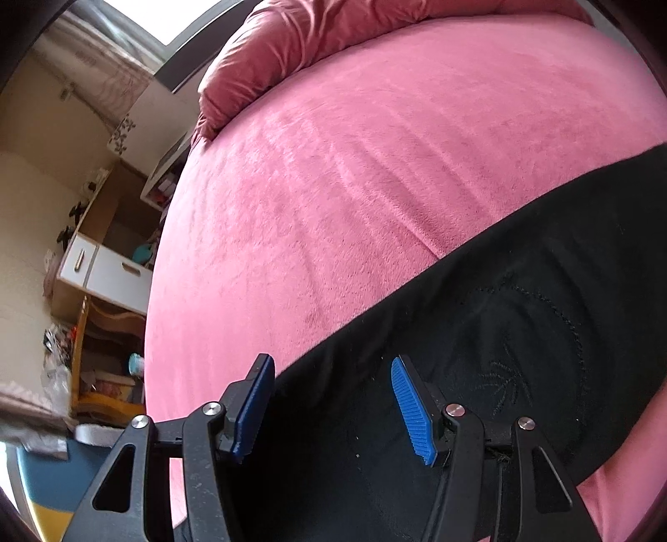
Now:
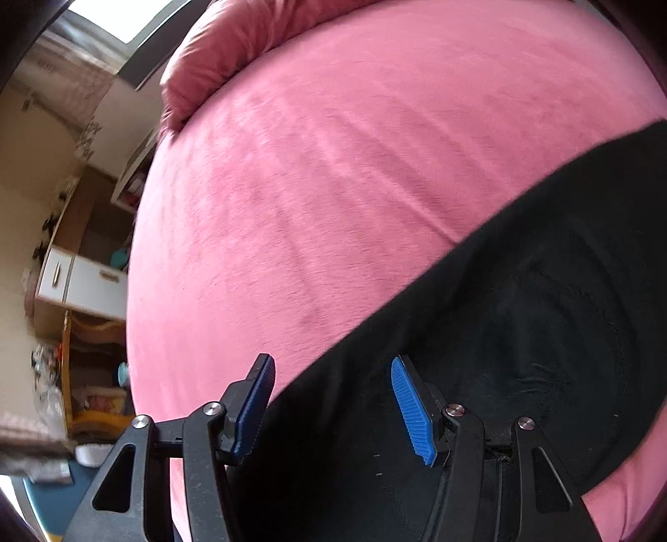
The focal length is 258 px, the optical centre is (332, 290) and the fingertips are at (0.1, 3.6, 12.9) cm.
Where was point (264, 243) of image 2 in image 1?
[283, 251]
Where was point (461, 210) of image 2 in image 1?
[449, 232]
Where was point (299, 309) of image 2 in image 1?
[305, 308]
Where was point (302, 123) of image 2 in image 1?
[325, 146]
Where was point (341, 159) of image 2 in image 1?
[354, 183]
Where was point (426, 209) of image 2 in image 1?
[419, 230]
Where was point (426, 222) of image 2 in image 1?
[418, 241]
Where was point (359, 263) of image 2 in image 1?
[359, 272]
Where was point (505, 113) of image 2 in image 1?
[504, 144]
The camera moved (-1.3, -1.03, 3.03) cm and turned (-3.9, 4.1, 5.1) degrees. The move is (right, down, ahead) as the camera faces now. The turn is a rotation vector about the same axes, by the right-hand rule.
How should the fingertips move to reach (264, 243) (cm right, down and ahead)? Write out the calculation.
In image 1: (283, 251)
Lens distortion: small
With the camera's turn undone = (283, 251) rotated by (3.9, -4.1, -5.1) degrees = (259, 238)
Disparity in x = 259 - 264 = -5 px, too small to triangulate
Depth by eye: about 21.4 cm
Right of the camera: about -5.8 cm
Down from the camera: about -4.0 cm
Offset = (right, down, depth) - fingertips = (-5.8, -4.0, 21.4) - (0.1, 3.6, 12.9) = (-5.9, -7.6, 8.5) cm
If I closed now, would that point be between the fingertips? no
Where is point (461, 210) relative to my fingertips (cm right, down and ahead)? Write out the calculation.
In image 1: (449, 232)
Lens distortion: too large to triangulate
Depth by eye: about 14.4 cm
Right of the camera: about 8.3 cm
Down from the camera: about -5.1 cm
Offset = (right, down, depth) - fingertips = (8.3, -5.1, 14.4) - (0.1, 3.6, 12.9) = (8.2, -8.7, 1.5) cm
If I closed now, would that point be between the fingertips? no
